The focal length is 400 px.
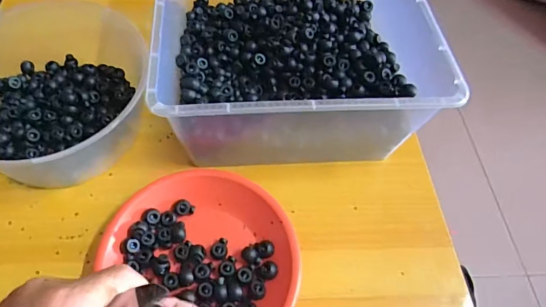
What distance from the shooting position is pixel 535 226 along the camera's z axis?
4.321 feet

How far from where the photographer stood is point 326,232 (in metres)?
0.460

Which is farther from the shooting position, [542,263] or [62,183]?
[542,263]

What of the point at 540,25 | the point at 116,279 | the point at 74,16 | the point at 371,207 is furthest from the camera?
the point at 540,25

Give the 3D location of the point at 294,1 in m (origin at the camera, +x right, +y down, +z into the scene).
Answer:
(0.028, -0.204, 0.531)

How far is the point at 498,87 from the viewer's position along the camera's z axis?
1.398 metres

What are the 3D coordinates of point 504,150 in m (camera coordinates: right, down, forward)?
(0.768, -0.013, 1.401)

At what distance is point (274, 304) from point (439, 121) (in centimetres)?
88.6

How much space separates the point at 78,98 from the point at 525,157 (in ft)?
4.474

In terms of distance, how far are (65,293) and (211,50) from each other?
1.161ft

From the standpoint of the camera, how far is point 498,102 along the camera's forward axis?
1407mm

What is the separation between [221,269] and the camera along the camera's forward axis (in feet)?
1.362

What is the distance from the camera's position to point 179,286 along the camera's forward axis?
1.321ft

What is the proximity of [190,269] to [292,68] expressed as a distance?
0.259 metres

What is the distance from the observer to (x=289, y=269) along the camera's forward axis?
0.414 metres

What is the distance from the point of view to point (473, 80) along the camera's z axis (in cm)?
145.0

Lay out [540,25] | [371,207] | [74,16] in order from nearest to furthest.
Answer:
[371,207]
[74,16]
[540,25]

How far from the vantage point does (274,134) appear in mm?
438

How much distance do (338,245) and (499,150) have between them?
3.896 feet

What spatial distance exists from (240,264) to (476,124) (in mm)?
1316

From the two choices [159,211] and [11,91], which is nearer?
[159,211]

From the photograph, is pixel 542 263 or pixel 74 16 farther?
pixel 542 263

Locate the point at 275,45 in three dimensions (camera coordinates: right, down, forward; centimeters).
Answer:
(0.3, -13.3, 49.1)
